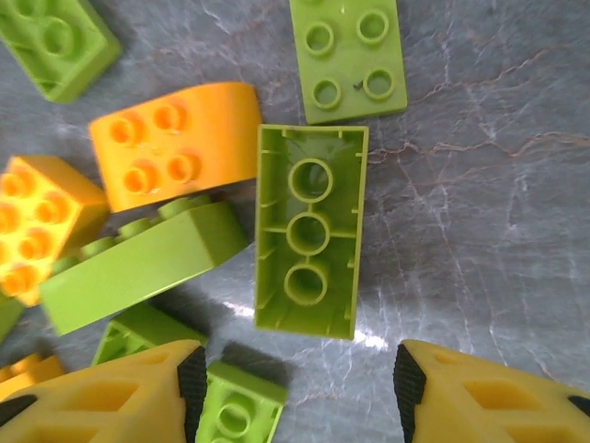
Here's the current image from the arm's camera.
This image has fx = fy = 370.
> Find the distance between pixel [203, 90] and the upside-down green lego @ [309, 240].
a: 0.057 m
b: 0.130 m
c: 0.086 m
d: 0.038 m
a
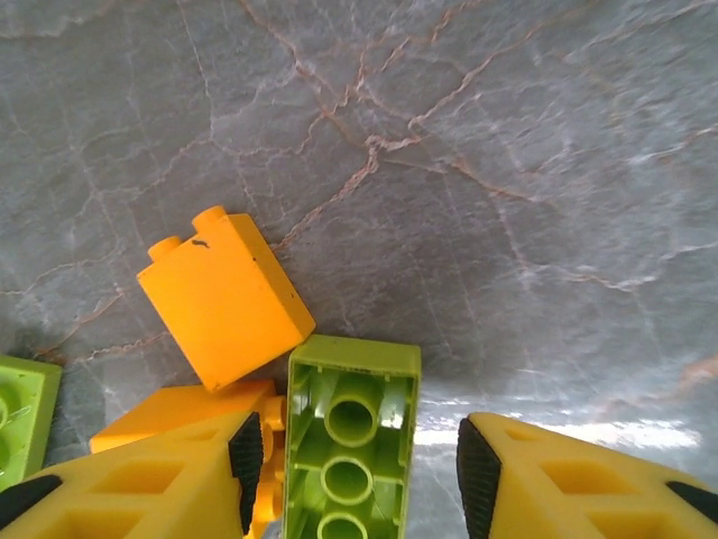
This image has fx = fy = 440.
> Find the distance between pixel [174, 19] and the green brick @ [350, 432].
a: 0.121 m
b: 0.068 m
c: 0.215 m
a
